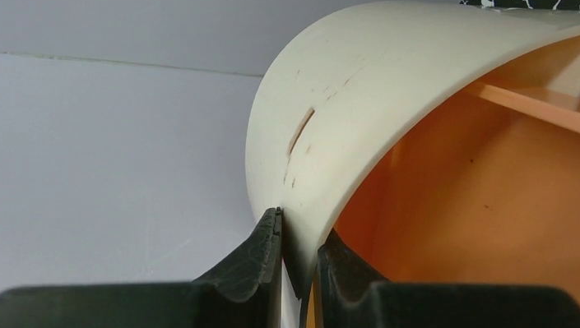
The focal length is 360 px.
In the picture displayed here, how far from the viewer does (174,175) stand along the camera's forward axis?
0.947ft

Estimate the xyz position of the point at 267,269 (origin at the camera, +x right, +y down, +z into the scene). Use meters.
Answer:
(-0.005, 0.025, 0.084)

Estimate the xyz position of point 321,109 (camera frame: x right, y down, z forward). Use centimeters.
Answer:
(1.1, -1.9, 12.8)

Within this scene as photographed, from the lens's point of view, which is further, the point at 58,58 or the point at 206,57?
the point at 206,57

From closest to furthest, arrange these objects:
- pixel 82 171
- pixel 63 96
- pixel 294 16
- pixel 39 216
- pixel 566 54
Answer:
1. pixel 566 54
2. pixel 39 216
3. pixel 82 171
4. pixel 63 96
5. pixel 294 16

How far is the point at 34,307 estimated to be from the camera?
0.033 meters

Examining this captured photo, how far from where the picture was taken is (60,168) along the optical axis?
260mm

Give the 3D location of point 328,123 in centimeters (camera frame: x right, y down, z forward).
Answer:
(1.3, -1.4, 12.2)

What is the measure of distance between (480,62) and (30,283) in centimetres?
26.5

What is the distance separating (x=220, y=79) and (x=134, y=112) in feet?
0.295

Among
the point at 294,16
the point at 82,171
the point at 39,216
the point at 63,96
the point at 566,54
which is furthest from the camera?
the point at 294,16

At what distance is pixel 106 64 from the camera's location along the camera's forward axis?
31.8 centimetres

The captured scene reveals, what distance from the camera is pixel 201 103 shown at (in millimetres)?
334

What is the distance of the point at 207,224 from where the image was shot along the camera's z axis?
278 mm

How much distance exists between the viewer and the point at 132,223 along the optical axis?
0.849 ft

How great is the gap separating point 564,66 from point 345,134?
69 millimetres

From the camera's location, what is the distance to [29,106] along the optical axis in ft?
0.902

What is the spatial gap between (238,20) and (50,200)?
21.4 centimetres

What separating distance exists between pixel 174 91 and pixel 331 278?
0.291m

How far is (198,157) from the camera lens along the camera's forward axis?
304mm

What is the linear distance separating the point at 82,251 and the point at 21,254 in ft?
0.108

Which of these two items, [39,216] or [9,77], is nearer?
[39,216]
